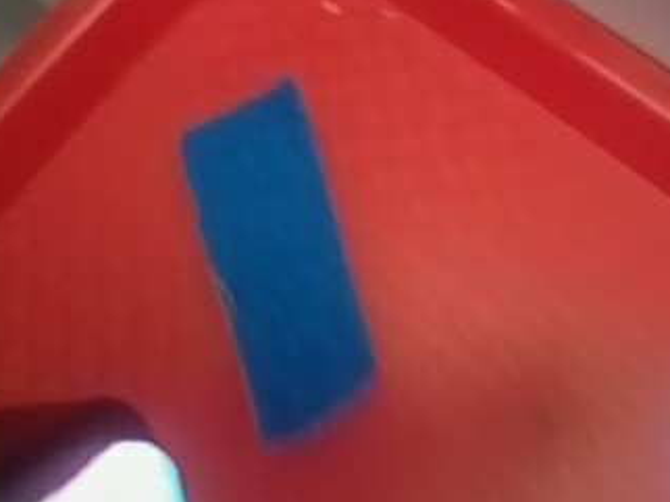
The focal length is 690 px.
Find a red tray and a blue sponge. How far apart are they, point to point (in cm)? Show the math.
Red tray: at (560, 219), depth ≈ 15.9 cm
Blue sponge: at (250, 163), depth ≈ 14.1 cm
Gap across the image ≈ 6.8 cm
Depth gap = 15.9 - 14.1 = 1.8 cm
Distance = sqrt(gap across the image^2 + depth gap^2) = sqrt(6.8^2 + 1.8^2) = 7.0 cm
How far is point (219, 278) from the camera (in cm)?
13.5
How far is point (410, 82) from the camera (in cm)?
16.8
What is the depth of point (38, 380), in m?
0.146
